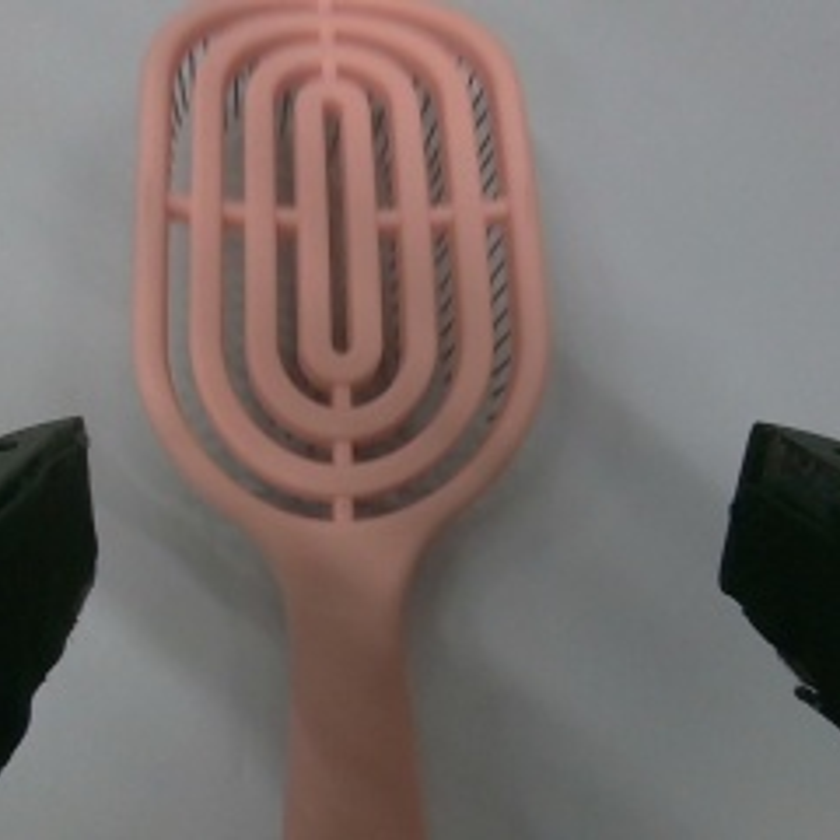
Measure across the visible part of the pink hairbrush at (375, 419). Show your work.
True size ~ 6.5 cm
Endpoints: (152, 419), (530, 419)
Apparent size = 530 - 152 = 378 px
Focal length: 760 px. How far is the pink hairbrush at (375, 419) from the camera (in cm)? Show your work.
Depth = focal length * true size / apparent size = 760 * 6.5 / 378 = 13.1 cm
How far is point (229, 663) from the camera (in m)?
0.151
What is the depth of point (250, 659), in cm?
15.2
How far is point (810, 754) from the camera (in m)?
0.157
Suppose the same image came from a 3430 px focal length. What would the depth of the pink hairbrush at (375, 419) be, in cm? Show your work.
Depth = focal length * true size / apparent size = 3430 * 6.5 / 378 = 59.0 cm
